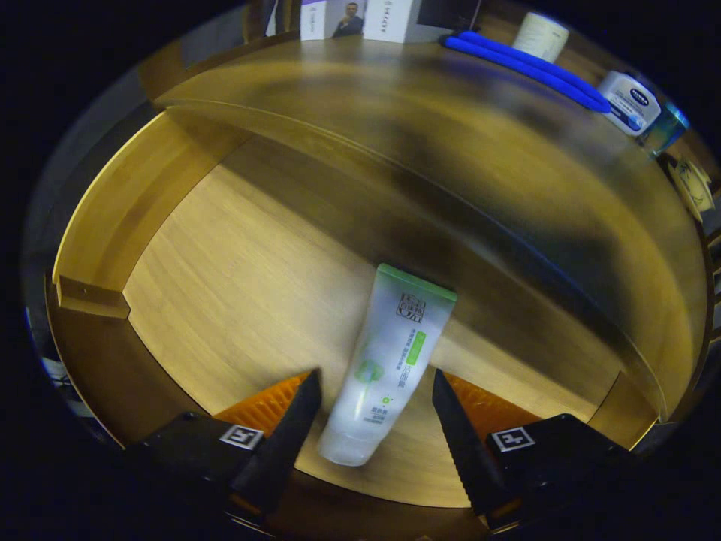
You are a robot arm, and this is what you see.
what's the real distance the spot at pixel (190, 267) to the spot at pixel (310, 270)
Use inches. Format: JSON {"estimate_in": 4.1}
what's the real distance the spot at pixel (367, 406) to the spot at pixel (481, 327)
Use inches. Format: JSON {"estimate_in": 3.5}
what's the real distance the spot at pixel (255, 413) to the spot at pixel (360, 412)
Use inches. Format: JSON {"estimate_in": 2.3}
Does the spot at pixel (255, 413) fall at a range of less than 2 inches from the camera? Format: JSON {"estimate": false}
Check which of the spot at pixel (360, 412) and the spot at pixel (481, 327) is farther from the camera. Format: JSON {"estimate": "spot at pixel (481, 327)"}
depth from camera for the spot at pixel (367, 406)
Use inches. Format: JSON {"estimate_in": 4.5}
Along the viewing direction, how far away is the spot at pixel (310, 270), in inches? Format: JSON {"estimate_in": 6.0}
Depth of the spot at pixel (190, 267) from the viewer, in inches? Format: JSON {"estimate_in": 6.4}
